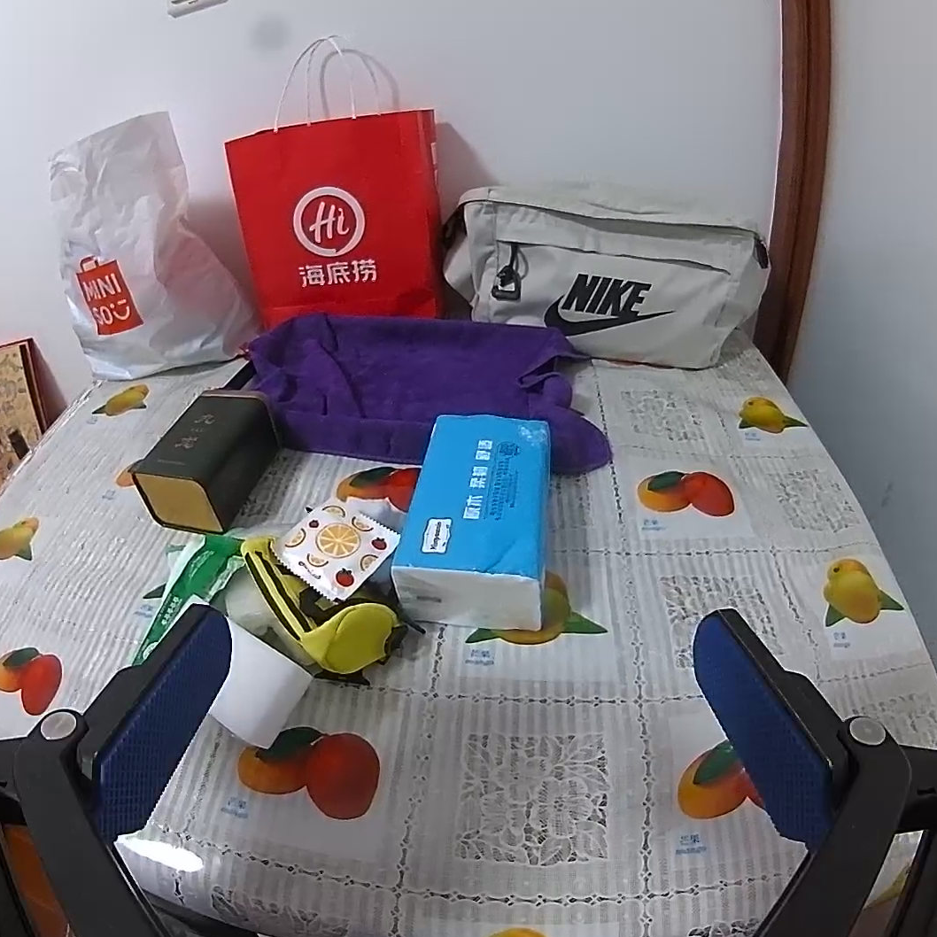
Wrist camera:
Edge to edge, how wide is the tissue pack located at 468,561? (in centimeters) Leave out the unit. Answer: 8.6
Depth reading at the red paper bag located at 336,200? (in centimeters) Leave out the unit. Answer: 55.7
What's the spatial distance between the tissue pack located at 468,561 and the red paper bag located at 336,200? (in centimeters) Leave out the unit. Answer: 45.0
